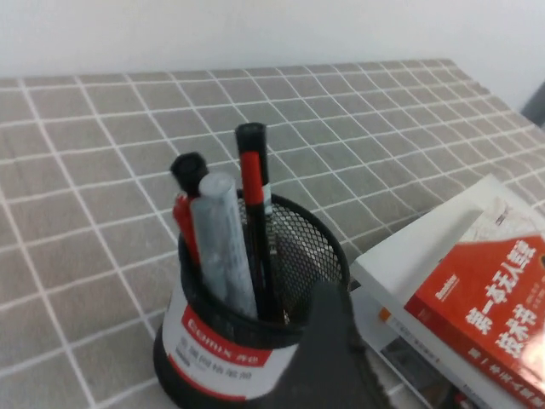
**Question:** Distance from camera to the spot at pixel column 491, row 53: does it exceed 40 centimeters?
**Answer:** yes

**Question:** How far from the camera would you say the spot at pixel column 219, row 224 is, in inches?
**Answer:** 8.5

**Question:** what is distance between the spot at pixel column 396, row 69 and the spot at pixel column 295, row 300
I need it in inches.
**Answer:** 20.8

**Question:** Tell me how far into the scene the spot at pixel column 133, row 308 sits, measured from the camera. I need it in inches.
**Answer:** 13.0

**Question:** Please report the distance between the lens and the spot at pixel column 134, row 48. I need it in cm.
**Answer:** 50.5

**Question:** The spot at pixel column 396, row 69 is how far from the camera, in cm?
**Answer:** 73.5

